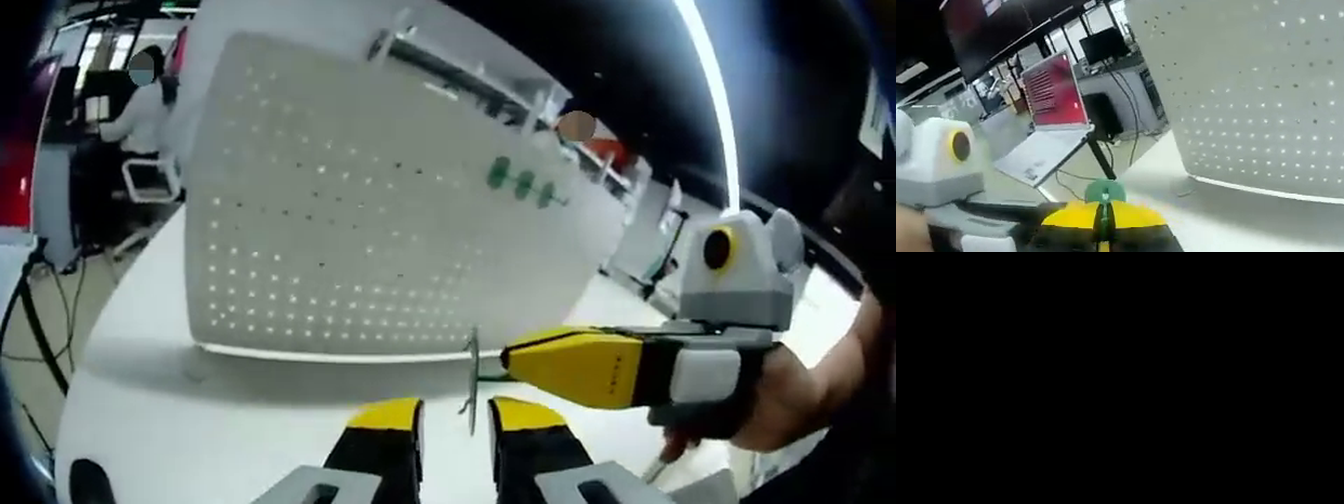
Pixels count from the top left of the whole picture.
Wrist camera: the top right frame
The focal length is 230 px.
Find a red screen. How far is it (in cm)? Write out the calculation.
Pixel: (1054, 92)
Edge pixels: (1042, 61), (1063, 128)
Size in the image = √((1063 − 1042)² + (128 − 61)²) = 70 px
True size ≈ 23.9 cm
Distance from the camera = focal length × true size ÷ size in the image = 230 × 23.9 ÷ 70 = 78.5 cm
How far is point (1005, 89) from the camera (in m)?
4.676
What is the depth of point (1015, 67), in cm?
431.0
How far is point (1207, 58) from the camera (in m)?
0.298
